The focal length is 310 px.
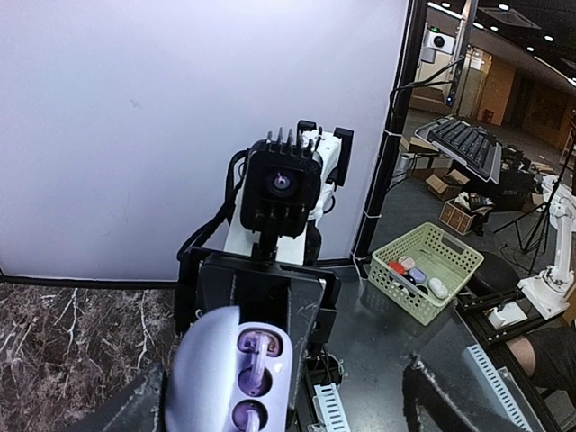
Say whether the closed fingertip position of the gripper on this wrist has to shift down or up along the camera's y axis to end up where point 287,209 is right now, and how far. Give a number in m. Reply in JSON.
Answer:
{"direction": "up", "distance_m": 0.058}

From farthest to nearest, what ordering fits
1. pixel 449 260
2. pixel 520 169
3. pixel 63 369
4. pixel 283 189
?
1. pixel 520 169
2. pixel 449 260
3. pixel 63 369
4. pixel 283 189

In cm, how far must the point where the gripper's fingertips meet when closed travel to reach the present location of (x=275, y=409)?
1.6

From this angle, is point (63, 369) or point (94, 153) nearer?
point (63, 369)

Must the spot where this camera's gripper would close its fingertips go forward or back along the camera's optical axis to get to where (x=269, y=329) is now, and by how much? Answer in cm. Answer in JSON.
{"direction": "forward", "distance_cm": 2.3}

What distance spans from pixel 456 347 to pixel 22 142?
1.035 meters

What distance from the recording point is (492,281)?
3.632 feet

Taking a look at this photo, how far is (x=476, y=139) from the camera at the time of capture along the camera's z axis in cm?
63.3

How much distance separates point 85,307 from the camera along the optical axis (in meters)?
0.556

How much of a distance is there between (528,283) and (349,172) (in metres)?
0.649

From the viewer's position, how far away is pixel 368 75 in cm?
54.7

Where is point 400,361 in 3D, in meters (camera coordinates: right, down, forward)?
(0.238, 0.287, 0.540)

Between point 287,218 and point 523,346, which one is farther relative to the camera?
point 523,346

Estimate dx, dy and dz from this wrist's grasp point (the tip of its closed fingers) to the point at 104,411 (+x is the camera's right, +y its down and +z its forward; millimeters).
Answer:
(-47, -4, -33)

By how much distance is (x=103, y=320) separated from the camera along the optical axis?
540 millimetres

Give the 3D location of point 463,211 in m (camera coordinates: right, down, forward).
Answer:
(1.671, -0.048, 2.495)

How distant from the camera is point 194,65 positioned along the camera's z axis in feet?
1.587

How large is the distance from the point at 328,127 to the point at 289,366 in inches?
21.48

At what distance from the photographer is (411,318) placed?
643mm

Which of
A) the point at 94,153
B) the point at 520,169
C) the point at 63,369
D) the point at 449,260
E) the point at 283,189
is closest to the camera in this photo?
the point at 283,189

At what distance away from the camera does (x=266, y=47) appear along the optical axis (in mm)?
490

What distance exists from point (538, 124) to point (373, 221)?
18.908 ft

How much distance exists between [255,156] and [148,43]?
46.2cm

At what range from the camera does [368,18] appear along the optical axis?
48.3 centimetres

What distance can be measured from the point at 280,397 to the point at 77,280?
78.3 centimetres

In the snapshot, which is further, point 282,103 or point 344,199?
point 344,199

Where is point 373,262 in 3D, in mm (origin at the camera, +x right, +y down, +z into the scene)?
(222, 107, 708)
